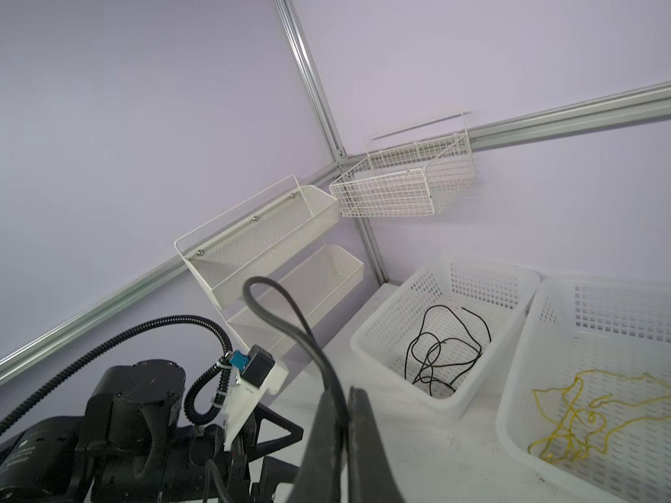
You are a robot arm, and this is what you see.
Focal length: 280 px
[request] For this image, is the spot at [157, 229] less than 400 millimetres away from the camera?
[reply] No
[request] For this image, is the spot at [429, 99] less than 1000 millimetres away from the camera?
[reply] Yes
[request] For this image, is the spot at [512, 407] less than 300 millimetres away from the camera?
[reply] No
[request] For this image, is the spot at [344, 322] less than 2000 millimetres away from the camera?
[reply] Yes
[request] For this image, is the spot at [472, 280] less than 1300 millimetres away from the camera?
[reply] Yes
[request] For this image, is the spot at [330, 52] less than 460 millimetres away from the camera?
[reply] No
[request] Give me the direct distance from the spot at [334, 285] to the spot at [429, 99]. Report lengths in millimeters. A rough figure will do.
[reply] About 496 millimetres apart.
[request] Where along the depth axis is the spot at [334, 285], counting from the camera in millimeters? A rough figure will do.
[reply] It's 815 millimetres away.
